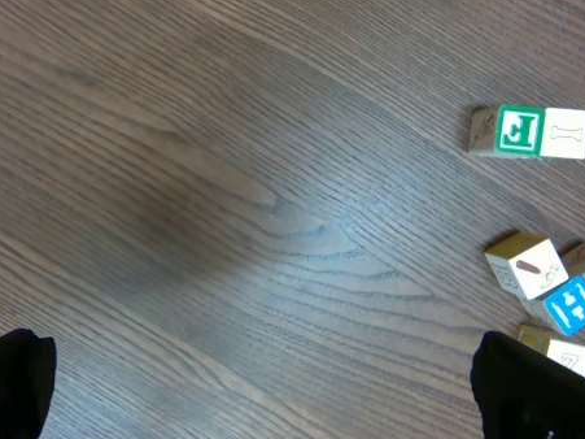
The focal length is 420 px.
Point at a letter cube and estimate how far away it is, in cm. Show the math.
Pixel: (524, 259)
Opposite edges: (512, 236), (542, 294)
Size in the image = √((542 - 512)² + (294 - 236)²) = 65 px
Real size ≈ 4.2 cm
Depth = focal length × real size / size in the image = 420 × 4.2 / 65 = 27.1 cm
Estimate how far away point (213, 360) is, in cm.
30.2
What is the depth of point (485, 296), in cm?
30.3
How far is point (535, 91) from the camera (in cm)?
29.6
